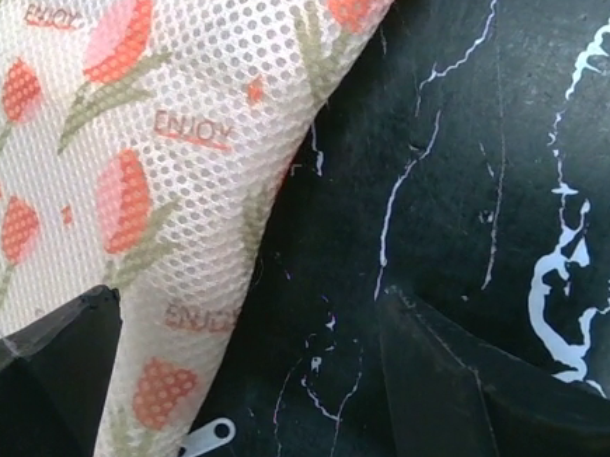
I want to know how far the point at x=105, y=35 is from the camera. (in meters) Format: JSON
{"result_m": 0.163}
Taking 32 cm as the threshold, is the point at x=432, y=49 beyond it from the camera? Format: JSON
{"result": false}
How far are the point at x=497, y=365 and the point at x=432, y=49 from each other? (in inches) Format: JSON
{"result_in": 3.8}
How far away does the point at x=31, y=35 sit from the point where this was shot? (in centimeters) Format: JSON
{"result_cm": 17.8}
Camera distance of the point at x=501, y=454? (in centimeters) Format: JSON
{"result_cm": 7.3}
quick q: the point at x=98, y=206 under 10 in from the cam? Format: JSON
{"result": true}
